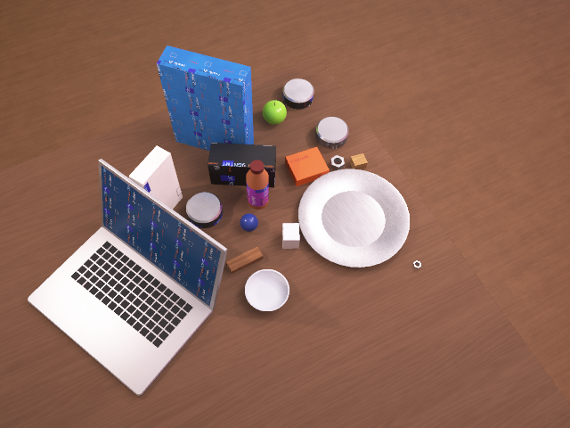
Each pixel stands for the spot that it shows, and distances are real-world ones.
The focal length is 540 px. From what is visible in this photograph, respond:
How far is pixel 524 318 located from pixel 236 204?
119.6 cm

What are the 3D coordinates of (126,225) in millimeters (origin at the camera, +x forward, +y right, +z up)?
(1187, -351, -25)

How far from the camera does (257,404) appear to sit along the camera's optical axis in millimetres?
1089

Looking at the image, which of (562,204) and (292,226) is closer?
(292,226)

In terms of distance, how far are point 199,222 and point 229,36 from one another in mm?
1537

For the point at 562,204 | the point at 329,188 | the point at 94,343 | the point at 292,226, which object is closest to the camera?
the point at 94,343

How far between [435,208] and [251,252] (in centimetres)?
110.6

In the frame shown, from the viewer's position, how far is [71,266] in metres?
1.209

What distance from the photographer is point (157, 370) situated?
1.104 meters

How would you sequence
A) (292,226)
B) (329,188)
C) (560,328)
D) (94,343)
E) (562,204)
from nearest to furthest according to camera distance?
(94,343)
(292,226)
(329,188)
(560,328)
(562,204)

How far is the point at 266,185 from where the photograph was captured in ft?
4.028

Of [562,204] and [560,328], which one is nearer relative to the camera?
[560,328]

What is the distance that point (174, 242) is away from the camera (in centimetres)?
110.8

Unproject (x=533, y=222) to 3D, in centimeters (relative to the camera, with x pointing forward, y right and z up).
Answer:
(208.7, 96.7, -3.3)

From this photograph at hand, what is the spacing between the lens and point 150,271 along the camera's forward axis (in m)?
1.207

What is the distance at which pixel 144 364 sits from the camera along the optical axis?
1.109m

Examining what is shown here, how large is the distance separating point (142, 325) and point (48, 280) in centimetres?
24.1

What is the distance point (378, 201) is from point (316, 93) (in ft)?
1.223

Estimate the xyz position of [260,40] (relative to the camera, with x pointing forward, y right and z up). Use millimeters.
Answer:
(2516, -115, 811)

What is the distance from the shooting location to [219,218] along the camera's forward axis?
127.1 cm

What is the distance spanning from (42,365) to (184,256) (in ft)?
1.220

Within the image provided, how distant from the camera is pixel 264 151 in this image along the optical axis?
1.284 metres
